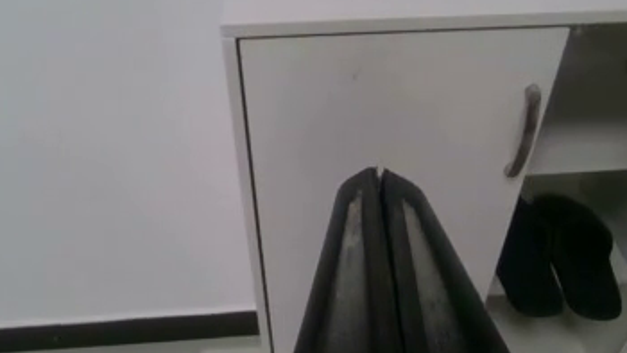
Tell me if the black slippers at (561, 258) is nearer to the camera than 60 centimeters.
No.

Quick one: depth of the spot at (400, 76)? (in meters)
0.423

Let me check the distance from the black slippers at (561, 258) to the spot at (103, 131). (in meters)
0.632

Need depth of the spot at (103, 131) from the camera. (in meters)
0.778

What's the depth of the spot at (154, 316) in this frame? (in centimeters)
104.5

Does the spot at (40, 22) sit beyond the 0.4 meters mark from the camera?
Yes.

